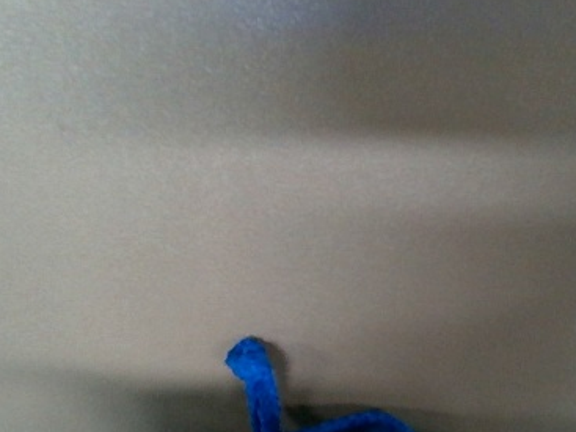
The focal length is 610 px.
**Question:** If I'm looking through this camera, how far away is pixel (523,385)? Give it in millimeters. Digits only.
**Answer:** 122

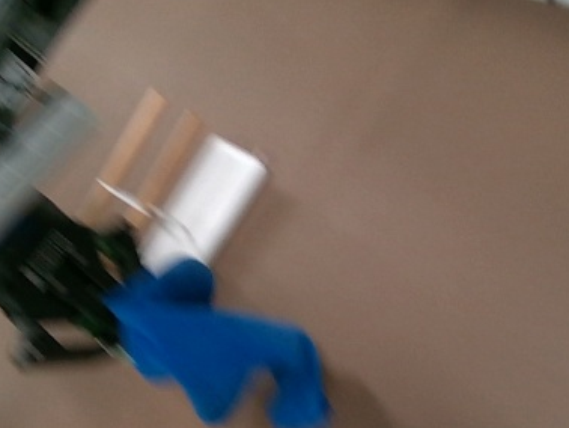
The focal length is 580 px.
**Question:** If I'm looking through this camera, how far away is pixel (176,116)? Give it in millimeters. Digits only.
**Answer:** 863

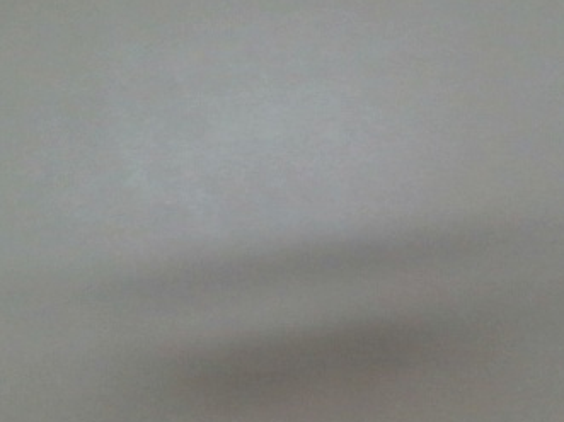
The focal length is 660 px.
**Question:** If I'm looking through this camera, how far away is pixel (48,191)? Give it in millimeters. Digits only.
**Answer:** 531

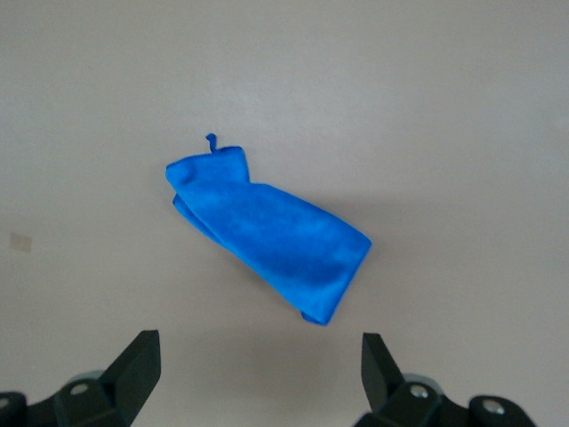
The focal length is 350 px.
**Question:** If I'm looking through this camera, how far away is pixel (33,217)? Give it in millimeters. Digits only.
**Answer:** 470

